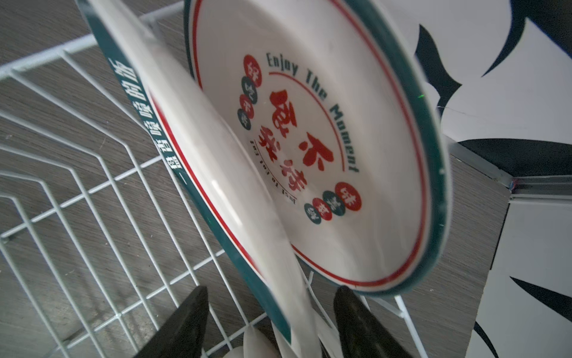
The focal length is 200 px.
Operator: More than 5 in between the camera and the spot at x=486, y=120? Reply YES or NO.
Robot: YES.
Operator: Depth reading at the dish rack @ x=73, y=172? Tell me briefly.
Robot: About 8.1 in from the camera.
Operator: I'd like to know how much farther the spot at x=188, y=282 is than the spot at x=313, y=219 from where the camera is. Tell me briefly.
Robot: Roughly 3.2 in farther from the camera.
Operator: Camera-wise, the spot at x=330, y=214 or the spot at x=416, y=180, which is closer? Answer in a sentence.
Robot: The nearer one is the spot at x=416, y=180.
